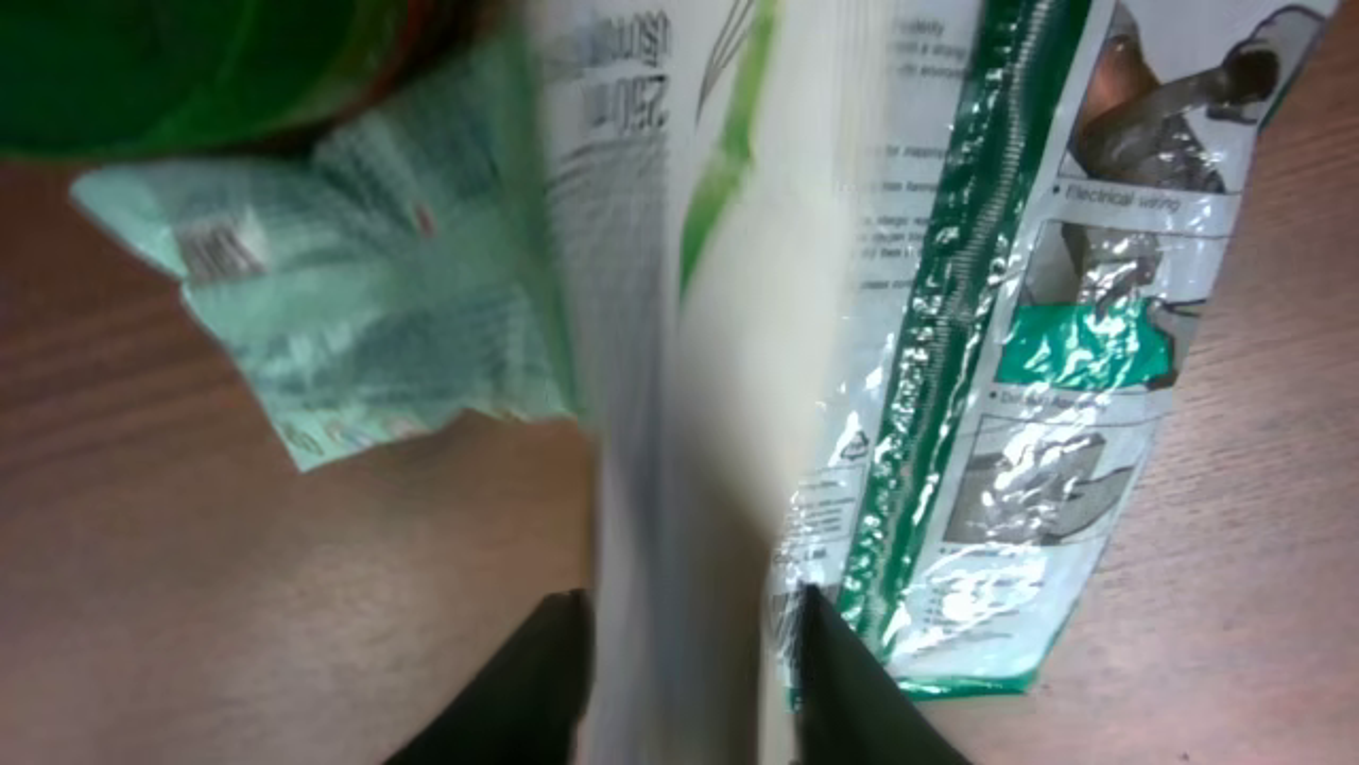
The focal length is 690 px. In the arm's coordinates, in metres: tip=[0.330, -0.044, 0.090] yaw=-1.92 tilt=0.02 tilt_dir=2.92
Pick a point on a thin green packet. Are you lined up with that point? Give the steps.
Thin green packet: pixel (355, 256)
Where the gripper would land: (674, 350)
Error right in the image ≈ -0.065 m
Error up in the image ≈ 0.034 m
Image right, in the arm's axes = (cos(yaw), sin(yaw)) = (cos(-1.92), sin(-1.92)) = (-0.342, -0.940)
Image up, in the arm's axes = (-sin(yaw), cos(yaw)) = (0.940, -0.342)
Move = error right * image right + error up * image up = -0.065 * (-0.342, -0.940) + 0.034 * (0.940, -0.342) = (0.054, 0.049) m
New position = tip + move = (0.330, -0.044) + (0.054, 0.049) = (0.384, 0.005) m
Length of the move = sqrt(0.054^2 + 0.049^2) = 0.073 m
Lined up (within 0.02 m)? 0.073 >= 0.02, so no
